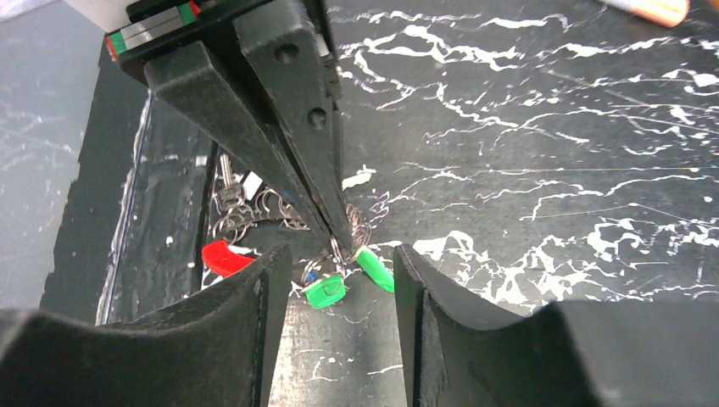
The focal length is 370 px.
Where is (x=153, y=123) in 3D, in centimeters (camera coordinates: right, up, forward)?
(-19.2, 7.8, 33.9)

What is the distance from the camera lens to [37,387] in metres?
0.035

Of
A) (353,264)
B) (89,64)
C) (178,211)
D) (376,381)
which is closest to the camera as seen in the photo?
(376,381)

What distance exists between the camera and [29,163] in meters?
0.329

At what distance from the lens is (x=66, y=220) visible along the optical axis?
0.308m

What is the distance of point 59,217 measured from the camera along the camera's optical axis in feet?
1.017

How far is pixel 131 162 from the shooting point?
1.066ft

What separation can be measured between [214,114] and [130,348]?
0.329ft

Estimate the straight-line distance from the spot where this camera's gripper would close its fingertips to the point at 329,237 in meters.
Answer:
0.040

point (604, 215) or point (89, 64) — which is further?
point (89, 64)

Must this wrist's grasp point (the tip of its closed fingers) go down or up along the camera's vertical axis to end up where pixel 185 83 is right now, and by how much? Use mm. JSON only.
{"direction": "up", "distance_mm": 57}

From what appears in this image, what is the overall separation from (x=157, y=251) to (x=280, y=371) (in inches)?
5.55

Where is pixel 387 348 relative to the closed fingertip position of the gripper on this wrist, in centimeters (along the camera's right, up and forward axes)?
(2.8, -8.6, 12.0)

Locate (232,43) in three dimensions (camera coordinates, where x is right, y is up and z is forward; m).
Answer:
(-0.043, 0.055, 0.122)

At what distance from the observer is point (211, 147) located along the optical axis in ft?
1.085

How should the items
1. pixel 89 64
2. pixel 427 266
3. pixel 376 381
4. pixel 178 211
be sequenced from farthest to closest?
pixel 89 64
pixel 178 211
pixel 376 381
pixel 427 266

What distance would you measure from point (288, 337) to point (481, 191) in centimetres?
19.2

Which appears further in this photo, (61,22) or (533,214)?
(61,22)

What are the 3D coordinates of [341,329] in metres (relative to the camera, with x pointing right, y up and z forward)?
(-0.014, -0.091, 0.274)

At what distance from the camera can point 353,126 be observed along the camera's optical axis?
33.1 centimetres

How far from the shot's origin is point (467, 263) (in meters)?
0.287

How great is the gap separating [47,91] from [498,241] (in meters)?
0.443

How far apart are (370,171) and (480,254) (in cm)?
11.2

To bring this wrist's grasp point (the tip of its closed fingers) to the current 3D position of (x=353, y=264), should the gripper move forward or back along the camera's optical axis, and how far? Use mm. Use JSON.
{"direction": "forward", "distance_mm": 141}

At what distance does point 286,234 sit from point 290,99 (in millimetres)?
179

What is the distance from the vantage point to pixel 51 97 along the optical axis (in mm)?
352
